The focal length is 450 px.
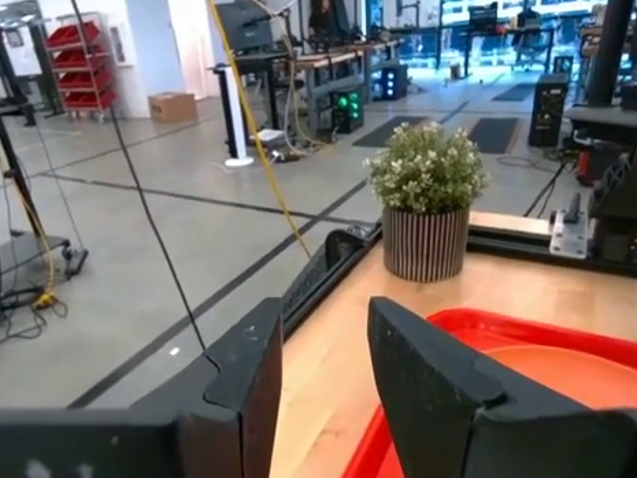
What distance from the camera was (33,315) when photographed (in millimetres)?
2263

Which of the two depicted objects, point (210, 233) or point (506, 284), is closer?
point (506, 284)

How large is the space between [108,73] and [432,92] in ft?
15.274

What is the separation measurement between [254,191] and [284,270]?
1.373 metres

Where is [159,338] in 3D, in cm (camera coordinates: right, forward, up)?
(-75.4, 204.0, -47.3)

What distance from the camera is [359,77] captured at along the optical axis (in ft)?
17.962

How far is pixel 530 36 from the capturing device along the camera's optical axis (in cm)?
567.2

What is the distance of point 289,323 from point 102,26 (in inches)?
273.16

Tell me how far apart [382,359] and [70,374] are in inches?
84.22

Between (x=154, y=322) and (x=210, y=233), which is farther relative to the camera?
(x=210, y=233)

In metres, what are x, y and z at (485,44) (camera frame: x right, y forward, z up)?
(2.166, 5.954, 2.538)

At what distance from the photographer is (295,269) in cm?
256.5

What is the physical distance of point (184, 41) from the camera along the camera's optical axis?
6184mm

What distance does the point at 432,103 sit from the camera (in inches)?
228.63

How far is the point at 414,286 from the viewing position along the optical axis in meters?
0.707

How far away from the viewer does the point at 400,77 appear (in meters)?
5.957

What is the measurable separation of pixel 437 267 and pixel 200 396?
677mm

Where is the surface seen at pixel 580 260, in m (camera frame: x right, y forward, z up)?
(0.410, 0.724, -0.035)

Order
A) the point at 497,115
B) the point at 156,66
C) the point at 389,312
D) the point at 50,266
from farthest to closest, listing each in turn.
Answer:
the point at 156,66 > the point at 497,115 > the point at 50,266 > the point at 389,312

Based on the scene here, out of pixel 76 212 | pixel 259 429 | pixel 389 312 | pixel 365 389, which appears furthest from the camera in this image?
pixel 76 212

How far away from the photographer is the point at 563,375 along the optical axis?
496 millimetres

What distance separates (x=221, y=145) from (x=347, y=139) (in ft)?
4.836

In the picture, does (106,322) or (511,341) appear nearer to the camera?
(511,341)
